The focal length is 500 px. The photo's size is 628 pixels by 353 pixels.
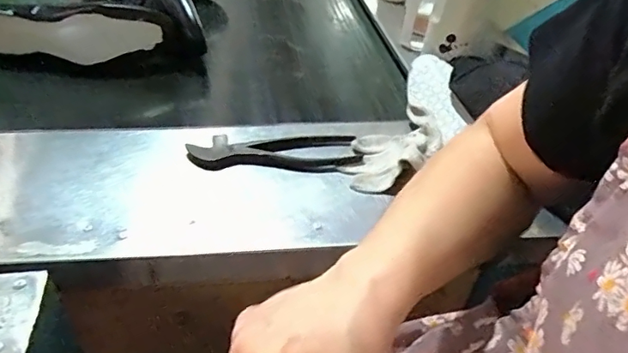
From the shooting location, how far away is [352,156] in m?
0.581

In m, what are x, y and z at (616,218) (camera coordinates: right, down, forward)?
(0.135, 0.018, 0.233)

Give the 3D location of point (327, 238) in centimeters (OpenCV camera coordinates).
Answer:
(1.2, 6.0, 49.2)

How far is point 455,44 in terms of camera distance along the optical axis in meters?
0.678

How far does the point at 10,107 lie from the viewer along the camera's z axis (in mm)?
758

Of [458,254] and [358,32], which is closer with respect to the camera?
[458,254]

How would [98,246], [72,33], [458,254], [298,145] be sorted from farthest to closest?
[72,33]
[298,145]
[98,246]
[458,254]

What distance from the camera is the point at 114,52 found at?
0.728 m

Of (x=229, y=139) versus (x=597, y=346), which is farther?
(x=229, y=139)

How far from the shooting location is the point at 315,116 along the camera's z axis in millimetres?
1485

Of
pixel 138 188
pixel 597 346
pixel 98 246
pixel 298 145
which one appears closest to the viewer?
pixel 597 346

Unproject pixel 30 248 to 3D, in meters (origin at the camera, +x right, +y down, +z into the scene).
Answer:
(-0.260, 0.066, 0.447)

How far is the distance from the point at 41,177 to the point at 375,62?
1181 mm

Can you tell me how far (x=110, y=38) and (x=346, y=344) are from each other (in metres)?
0.629

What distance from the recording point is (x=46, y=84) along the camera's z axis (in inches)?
29.11

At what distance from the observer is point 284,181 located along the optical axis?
21.47 inches

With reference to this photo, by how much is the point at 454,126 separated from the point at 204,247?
339mm

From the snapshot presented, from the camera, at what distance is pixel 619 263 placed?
21.7 cm

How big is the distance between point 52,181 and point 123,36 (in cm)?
29.6

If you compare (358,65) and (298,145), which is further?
(358,65)

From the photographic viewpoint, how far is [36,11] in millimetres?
740

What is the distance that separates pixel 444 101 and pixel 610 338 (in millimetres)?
467

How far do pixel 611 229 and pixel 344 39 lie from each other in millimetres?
1289
